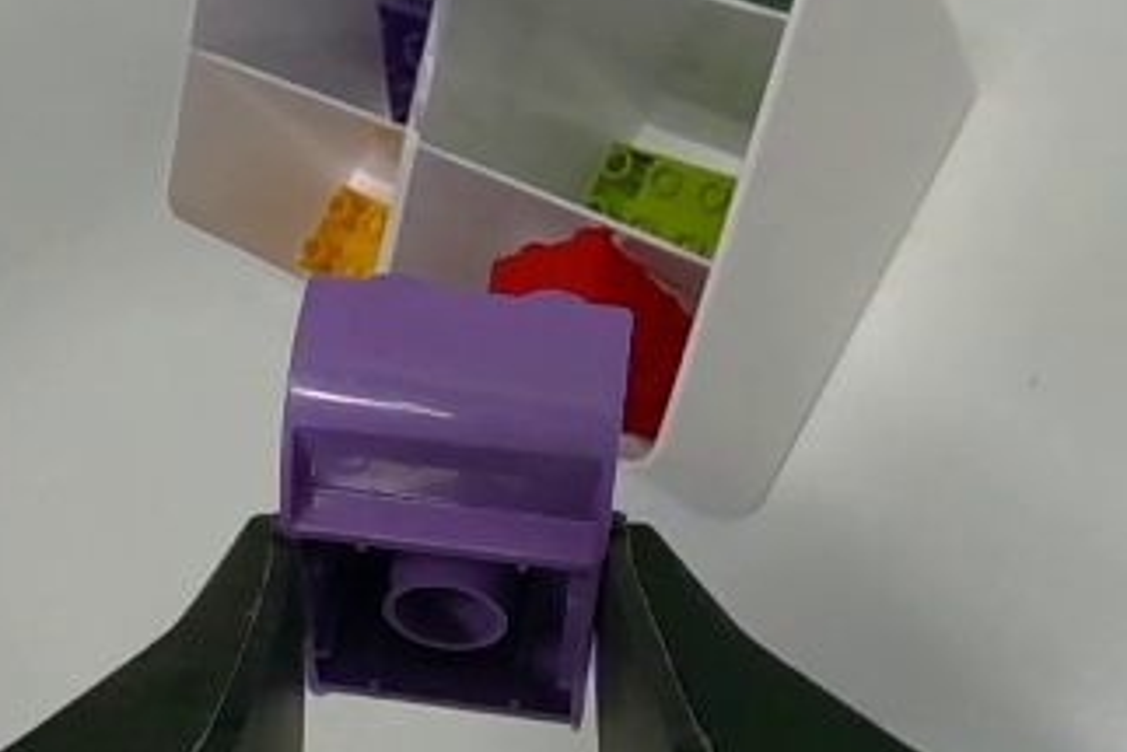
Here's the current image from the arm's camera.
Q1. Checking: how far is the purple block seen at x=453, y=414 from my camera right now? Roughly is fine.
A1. around 0.13 m

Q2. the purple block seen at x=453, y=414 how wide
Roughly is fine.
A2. around 0.03 m

